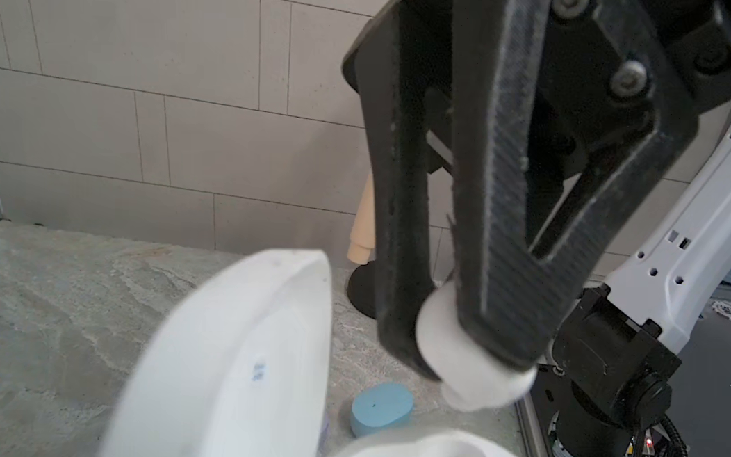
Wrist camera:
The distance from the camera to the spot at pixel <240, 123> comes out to 65.5 centimetres.
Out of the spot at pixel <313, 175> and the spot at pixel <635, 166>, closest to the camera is the spot at pixel <635, 166>.
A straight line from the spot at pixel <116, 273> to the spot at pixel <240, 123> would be 22.7 centimetres long.
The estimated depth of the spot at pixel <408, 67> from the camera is 10.7 centimetres.
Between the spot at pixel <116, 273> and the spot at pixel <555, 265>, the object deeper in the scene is the spot at pixel <116, 273>.
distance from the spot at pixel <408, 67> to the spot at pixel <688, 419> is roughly 54.6 centimetres
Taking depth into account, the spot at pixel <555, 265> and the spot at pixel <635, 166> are 3.4 centimetres apart.
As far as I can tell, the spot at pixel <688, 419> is 46.7 centimetres from the camera.
